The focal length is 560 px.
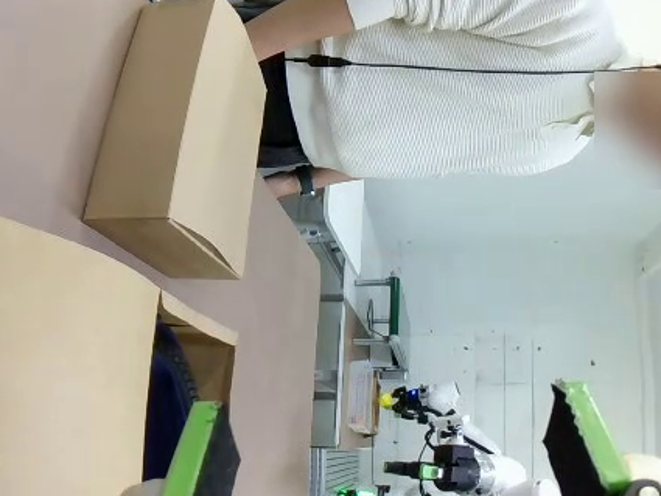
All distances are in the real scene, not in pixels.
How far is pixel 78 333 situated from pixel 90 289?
2.9 centimetres

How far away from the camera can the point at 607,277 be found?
420.1cm

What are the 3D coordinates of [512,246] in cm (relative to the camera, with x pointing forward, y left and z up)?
(441.7, -147.4, 1.6)

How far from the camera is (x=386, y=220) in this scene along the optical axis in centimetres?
427.6

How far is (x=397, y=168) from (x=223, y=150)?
45.1cm

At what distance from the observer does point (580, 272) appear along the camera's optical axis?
4252mm

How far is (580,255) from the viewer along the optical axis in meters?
4.304

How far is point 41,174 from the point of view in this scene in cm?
39.6

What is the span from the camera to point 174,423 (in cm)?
46.7

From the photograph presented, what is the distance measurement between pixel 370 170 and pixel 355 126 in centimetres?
9.7

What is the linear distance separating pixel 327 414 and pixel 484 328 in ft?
7.981

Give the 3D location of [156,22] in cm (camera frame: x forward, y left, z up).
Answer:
(50.1, 17.0, 21.8)

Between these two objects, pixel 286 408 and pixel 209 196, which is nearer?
pixel 209 196

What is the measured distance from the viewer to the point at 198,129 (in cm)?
47.5

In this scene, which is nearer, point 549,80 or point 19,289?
point 19,289

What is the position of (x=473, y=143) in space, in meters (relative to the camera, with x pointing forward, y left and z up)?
(0.859, -0.224, 0.165)

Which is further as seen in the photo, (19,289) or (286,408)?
(286,408)

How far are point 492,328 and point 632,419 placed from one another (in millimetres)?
1319

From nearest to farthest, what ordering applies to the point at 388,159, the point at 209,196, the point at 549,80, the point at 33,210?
the point at 33,210 → the point at 209,196 → the point at 549,80 → the point at 388,159

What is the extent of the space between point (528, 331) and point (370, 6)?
3798 mm

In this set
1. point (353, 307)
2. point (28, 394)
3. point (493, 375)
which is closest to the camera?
point (28, 394)

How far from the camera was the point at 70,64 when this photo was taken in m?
0.424

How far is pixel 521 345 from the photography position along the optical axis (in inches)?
160.20
